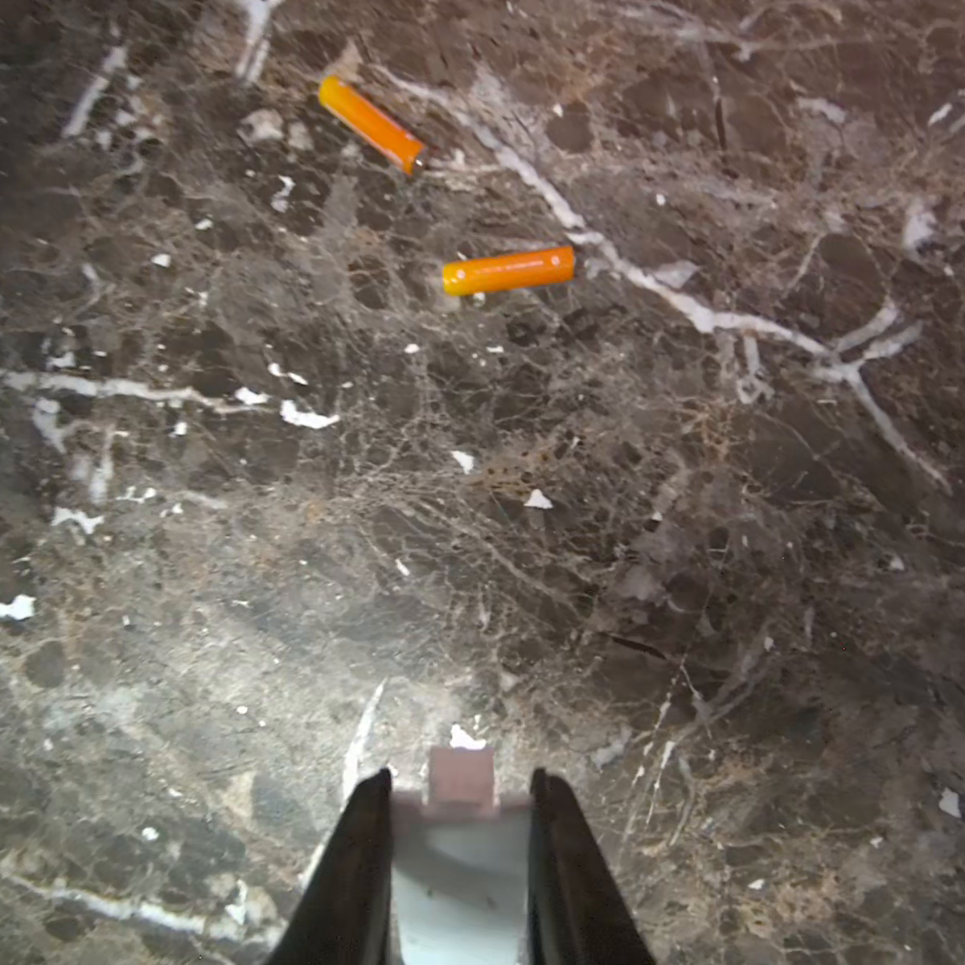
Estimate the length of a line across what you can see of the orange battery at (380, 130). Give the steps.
Actual span ≈ 4.4 cm
Edges: (322, 82), (417, 160)
Span in pixels = √((417 − 322)² + (160 − 82)²) = 123 px
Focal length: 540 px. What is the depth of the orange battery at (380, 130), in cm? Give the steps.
Depth = focal length × actual span ÷ span in pixels = 540 × 4.4 ÷ 123 = 19.3 cm
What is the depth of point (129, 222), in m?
0.204
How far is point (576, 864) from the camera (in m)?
0.069
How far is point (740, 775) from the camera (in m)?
0.170
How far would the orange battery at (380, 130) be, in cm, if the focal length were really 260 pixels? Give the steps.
Depth = focal length × actual span ÷ span in pixels = 260 × 4.4 ÷ 123 = 9.3 cm
